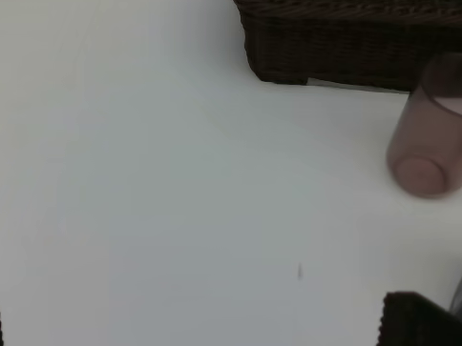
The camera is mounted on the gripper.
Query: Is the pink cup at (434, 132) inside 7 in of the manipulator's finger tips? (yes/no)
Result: no
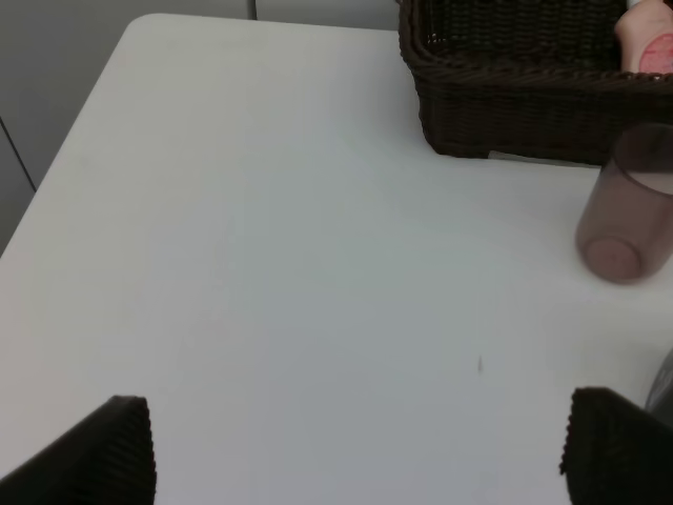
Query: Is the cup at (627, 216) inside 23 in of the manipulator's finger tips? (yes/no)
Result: yes
